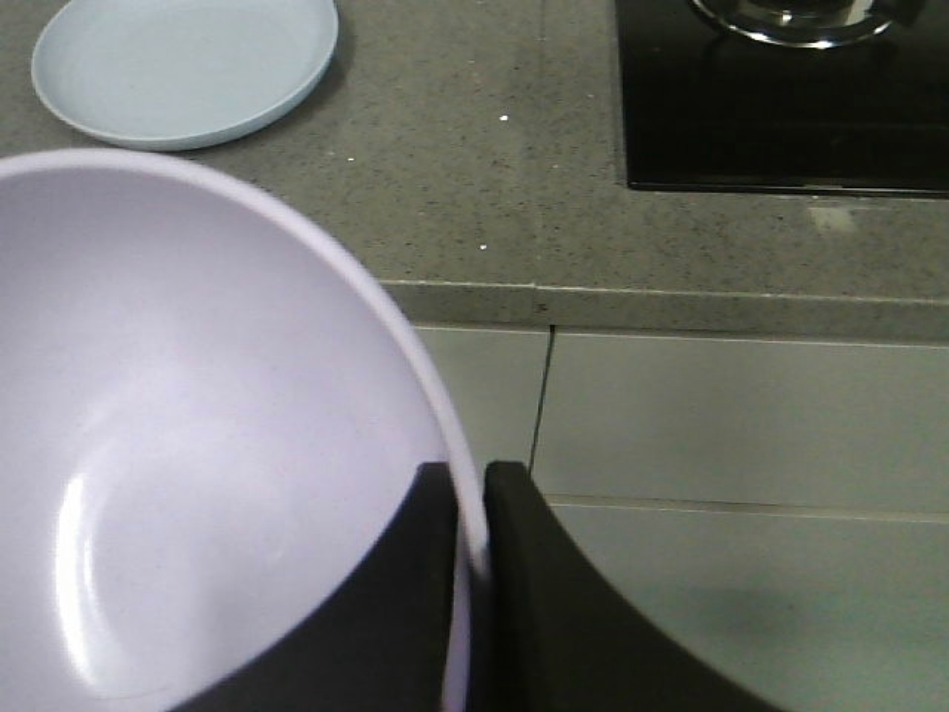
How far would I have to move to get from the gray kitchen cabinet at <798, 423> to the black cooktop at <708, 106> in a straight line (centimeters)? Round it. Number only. 25
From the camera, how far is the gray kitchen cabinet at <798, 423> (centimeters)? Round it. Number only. 55
